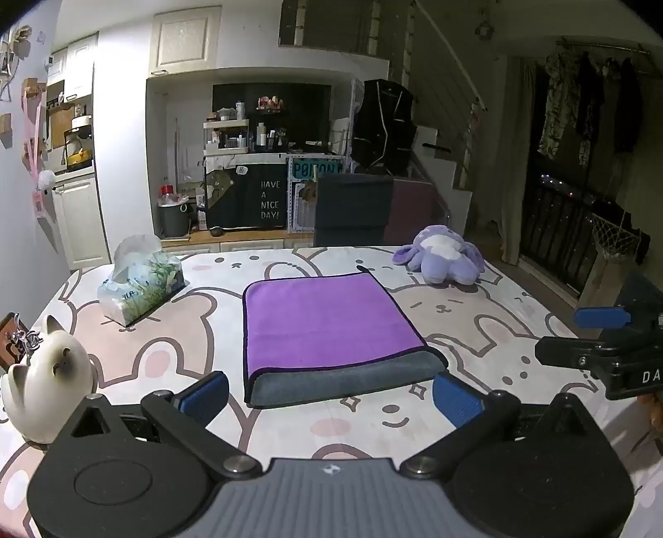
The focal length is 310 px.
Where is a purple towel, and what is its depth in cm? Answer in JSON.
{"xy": [327, 318], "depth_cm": 55.4}
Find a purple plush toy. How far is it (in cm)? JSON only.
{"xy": [443, 255], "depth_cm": 69.6}
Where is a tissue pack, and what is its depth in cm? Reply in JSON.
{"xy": [138, 282], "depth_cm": 49.4}
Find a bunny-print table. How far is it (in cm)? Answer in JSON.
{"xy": [174, 343], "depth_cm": 46.6}
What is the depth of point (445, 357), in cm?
45.6
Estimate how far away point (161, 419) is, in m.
0.075
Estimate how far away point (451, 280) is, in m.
0.732
